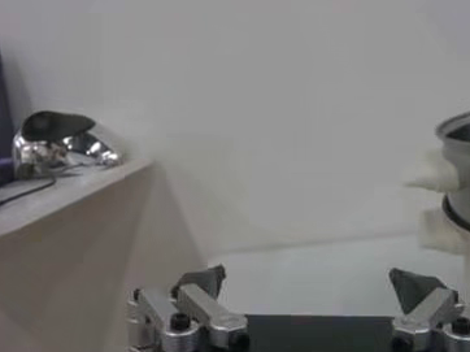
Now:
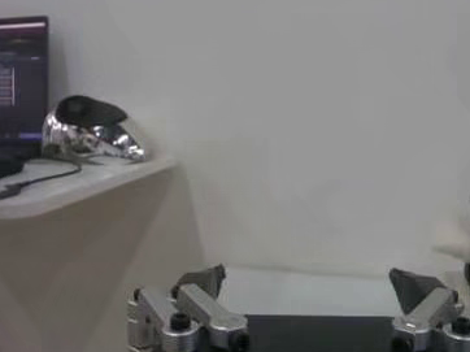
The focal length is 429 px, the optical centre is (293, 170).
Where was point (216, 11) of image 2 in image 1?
[164, 2]
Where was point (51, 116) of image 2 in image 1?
[18, 137]
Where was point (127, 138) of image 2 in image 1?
[100, 145]
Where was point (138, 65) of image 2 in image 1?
[97, 71]
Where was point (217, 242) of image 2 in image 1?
[209, 233]
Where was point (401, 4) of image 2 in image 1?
out of view
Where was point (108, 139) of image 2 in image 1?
[80, 150]
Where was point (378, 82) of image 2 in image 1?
[338, 44]
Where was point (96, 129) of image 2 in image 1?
[66, 141]
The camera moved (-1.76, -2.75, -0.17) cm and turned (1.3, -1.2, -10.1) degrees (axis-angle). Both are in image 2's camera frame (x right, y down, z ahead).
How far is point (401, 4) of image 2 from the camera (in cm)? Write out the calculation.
Same point in image 1: out of view, so can't triangulate
Estimated depth ≈ 66.1 cm
